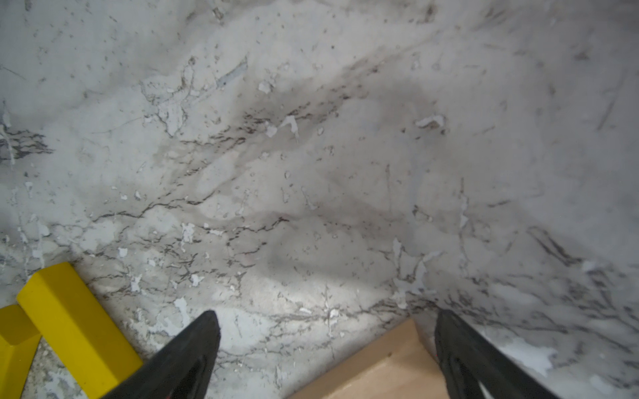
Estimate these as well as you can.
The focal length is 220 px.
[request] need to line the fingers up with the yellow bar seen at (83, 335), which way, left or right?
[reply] For the yellow bar seen at (83, 335), it's left.
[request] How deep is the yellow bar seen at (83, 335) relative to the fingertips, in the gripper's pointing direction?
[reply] Still 19 millimeters.
